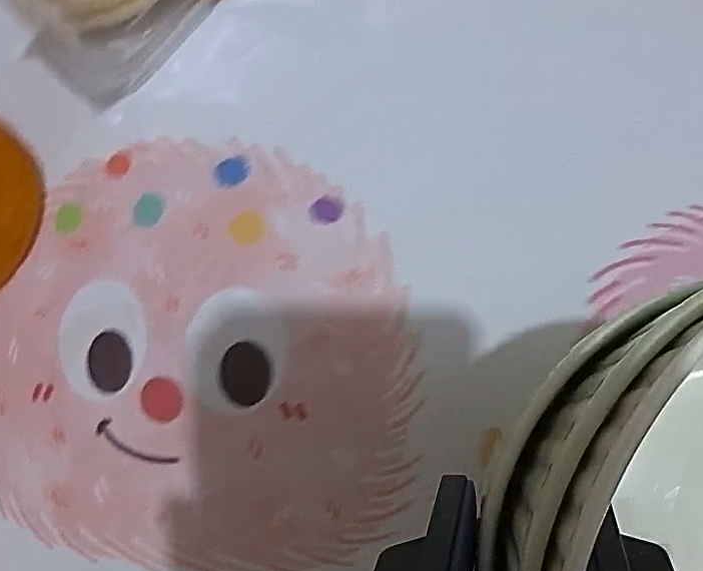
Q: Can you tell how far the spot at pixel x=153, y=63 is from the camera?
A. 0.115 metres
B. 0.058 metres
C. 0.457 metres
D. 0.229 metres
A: D
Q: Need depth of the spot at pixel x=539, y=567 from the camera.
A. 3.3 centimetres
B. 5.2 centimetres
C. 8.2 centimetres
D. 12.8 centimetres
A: C
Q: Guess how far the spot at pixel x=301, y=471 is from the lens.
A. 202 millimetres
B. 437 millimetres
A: A
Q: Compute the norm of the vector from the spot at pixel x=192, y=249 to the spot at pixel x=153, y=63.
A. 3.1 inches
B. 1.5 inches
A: A
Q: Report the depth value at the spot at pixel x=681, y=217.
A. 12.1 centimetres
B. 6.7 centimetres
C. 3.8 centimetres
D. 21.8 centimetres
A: D
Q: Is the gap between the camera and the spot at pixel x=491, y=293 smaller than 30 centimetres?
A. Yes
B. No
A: A
